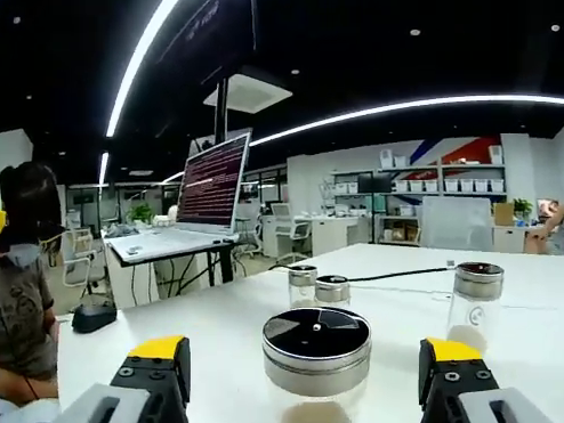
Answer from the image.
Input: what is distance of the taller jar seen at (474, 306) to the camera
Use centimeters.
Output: 15.4 centimeters or so.
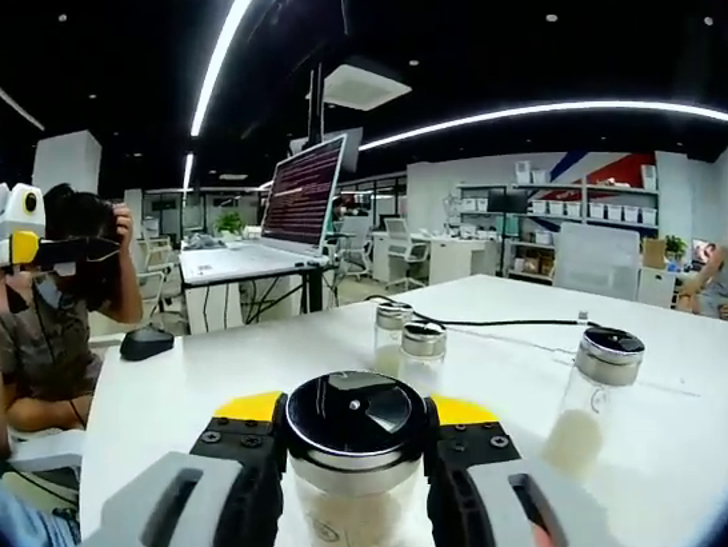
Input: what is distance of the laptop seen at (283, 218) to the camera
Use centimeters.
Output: 65.6 centimeters or so.
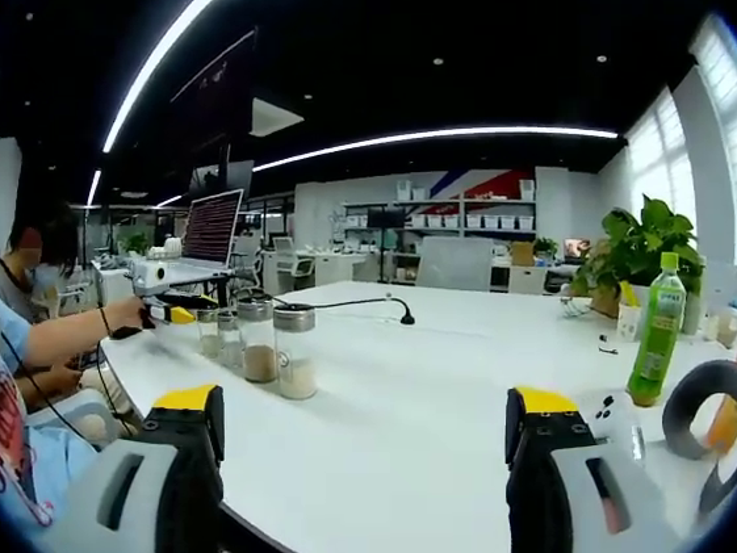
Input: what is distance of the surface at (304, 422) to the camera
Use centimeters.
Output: 29.1 centimeters or so.
